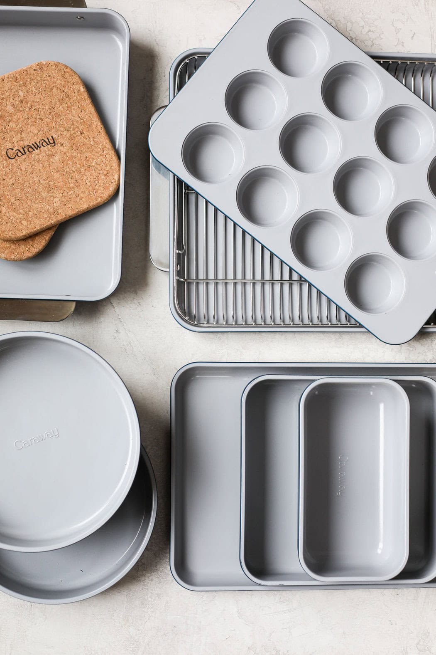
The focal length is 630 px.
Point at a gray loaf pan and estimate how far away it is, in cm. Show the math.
Pixel: (353, 479)
Endpoints: (353, 582), (355, 379)
Apparent size = sqrt((355 - 353)^2 + (582 - 379)^2) = 203 px
Physical size: about 24.1 cm
Depth = focal length * physical size / apparent size = 630 * 24.1 / 203 = 74.8 cm
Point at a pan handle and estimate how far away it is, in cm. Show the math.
Pixel: (159, 210)
Endpoints: (157, 109), (161, 269)
Apparent size = sqrt((161 - 157)^2 + (269 - 109)^2) = 160 px
Physical size: about 19.1 cm
Depth = focal length * physical size / apparent size = 630 * 19.1 / 160 = 75.2 cm
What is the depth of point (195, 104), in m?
0.70
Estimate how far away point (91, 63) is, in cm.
75.7
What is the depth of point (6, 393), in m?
0.66
